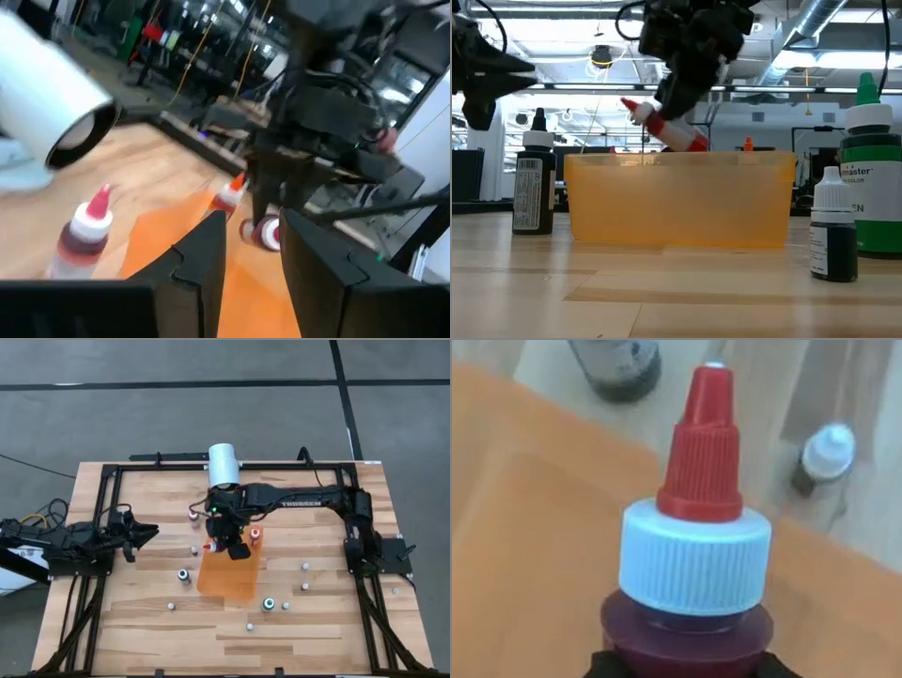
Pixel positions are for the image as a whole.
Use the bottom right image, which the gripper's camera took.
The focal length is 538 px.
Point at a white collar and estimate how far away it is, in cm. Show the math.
Pixel: (696, 564)
Endpoints: (621, 553), (765, 566)
Span in pixels = √((765 − 621)² + (566 − 553)²) = 145 px
Real span ≈ 2.5 cm
Distance = focal length × real span ÷ span in pixels = 538 × 2.5 ÷ 145 = 9.3 cm
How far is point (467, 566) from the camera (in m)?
0.253
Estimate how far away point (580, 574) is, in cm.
24.3
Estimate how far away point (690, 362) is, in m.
0.249
